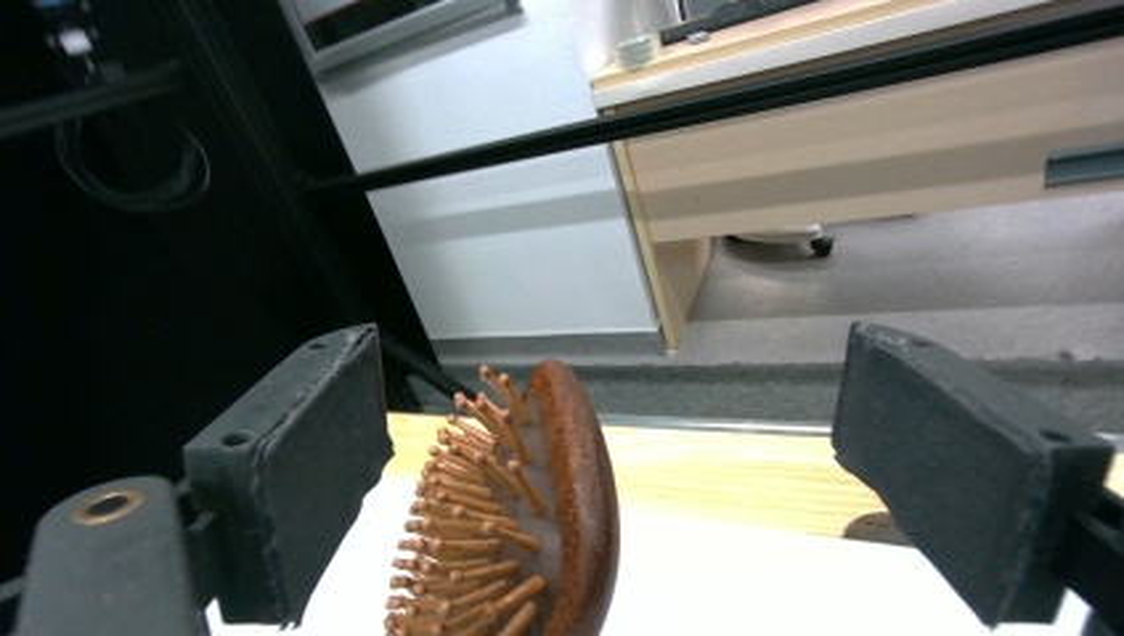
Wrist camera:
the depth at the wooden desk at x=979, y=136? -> 1071 millimeters
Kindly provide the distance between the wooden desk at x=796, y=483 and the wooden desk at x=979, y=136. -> 1043 millimeters
